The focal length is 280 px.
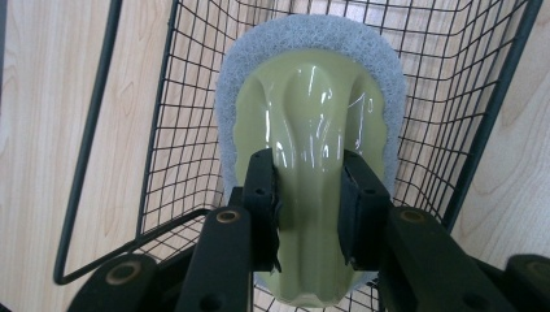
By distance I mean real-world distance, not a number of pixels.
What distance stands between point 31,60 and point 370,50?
35.2 cm

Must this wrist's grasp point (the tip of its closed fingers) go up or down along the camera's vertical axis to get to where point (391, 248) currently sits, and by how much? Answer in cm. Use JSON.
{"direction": "down", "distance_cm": 1.7}

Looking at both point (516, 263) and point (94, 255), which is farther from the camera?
point (94, 255)

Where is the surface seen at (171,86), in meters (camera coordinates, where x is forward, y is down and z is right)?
(0.233, -0.057, -0.085)

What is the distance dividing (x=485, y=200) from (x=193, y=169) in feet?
0.675

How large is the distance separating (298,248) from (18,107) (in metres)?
0.372

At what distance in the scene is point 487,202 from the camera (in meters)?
0.167

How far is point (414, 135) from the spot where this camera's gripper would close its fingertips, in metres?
0.102

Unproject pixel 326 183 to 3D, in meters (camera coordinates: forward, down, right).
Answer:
(0.088, 0.009, 0.016)

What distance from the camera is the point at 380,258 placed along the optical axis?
7.8cm

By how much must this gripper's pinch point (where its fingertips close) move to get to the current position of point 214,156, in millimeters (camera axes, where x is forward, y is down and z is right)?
(113, -6, -58)

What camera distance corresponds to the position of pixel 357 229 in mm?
78

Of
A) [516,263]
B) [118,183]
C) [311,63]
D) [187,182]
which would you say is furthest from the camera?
[118,183]

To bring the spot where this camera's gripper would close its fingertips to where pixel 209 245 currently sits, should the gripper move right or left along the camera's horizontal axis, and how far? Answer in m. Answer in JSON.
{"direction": "left", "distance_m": 0.025}

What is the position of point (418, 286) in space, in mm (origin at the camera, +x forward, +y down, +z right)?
(53, 25, 28)

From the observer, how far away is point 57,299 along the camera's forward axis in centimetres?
31.8

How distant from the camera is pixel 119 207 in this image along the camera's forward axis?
0.890ft

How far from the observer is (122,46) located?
0.250m

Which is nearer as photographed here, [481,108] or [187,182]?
[481,108]

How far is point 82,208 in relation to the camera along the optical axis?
28.9cm

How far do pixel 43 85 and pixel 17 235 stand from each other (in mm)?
185

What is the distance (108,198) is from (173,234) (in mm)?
83

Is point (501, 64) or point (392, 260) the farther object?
point (501, 64)

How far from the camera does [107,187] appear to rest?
27.5 centimetres

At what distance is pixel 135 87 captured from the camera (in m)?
0.250

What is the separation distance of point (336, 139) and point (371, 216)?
0.025m

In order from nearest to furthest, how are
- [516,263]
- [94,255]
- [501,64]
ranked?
1. [516,263]
2. [501,64]
3. [94,255]
